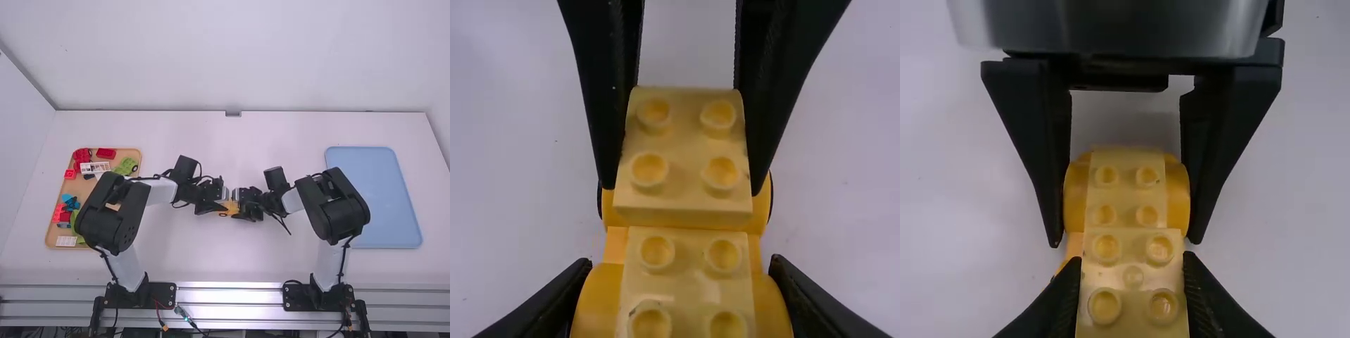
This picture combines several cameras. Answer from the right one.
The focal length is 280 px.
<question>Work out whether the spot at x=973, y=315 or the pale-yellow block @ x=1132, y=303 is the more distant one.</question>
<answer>The spot at x=973, y=315.</answer>
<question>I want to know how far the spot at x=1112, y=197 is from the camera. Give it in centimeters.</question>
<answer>About 10.5 cm.</answer>
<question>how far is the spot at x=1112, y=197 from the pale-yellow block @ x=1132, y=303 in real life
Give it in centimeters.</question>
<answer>About 3.9 cm.</answer>
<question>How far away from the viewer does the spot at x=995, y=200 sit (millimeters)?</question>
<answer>About 150 mm.</answer>
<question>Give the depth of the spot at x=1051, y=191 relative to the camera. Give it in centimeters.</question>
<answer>About 10.7 cm.</answer>
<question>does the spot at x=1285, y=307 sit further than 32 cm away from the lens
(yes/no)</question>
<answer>No.</answer>
